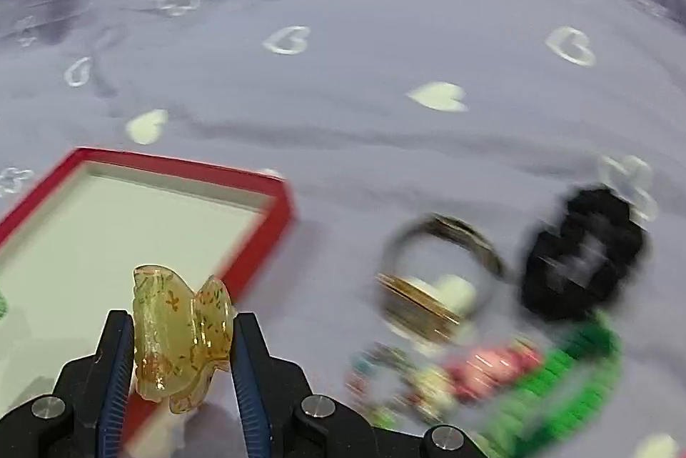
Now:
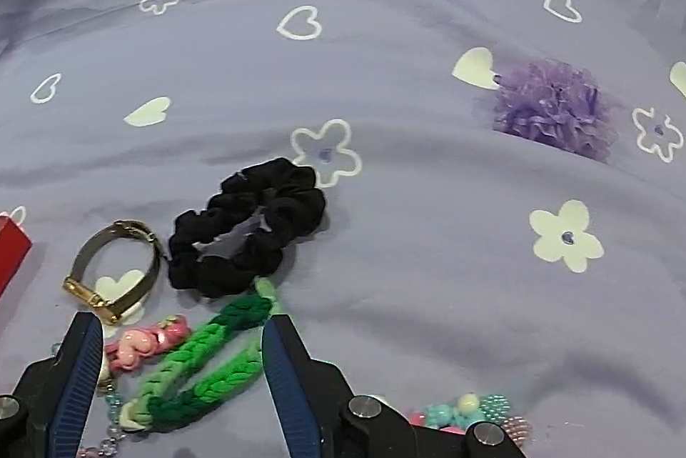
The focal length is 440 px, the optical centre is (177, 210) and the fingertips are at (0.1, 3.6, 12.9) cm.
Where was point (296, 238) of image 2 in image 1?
[618, 272]
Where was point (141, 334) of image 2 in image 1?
[491, 357]
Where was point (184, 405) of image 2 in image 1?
[536, 440]
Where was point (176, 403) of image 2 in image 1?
[531, 437]
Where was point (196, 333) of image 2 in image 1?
[546, 361]
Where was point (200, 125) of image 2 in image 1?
[501, 126]
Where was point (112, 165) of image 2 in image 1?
[400, 145]
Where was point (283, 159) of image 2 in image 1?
[607, 188]
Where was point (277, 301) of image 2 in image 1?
[614, 335]
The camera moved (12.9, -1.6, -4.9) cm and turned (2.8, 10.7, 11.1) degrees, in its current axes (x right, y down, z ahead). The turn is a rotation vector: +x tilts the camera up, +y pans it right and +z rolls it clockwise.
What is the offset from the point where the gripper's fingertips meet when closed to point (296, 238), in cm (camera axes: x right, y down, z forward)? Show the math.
Match in image 1: (618, 272)
Lens distortion: too large to triangulate
Estimated depth ≈ 21.7 cm
Right of the camera = (x - centre x) × depth / focal length = (296 - 177) × 21.7 / 440 = 5.9 cm
Down from the camera = (y - centre y) × depth / focal length = (238 - 210) × 21.7 / 440 = 1.4 cm
Offset = (right, down, depth) - fingertips = (5.9, 1.4, 21.7) - (0.1, 3.6, 12.9) = (5.8, -2.2, 8.8) cm
Between the fingers? no
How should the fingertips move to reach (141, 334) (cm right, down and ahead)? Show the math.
Match in image 1: (491, 357)
Lens distortion: too large to triangulate
Estimated depth ≈ 20.5 cm
Right of the camera ≈ -1.7 cm
Down from the camera ≈ 6.0 cm
Offset = (right, down, depth) - fingertips = (-1.7, 6.0, 20.5) - (0.1, 3.6, 12.9) = (-1.8, 2.4, 7.6) cm
Between the fingers? no
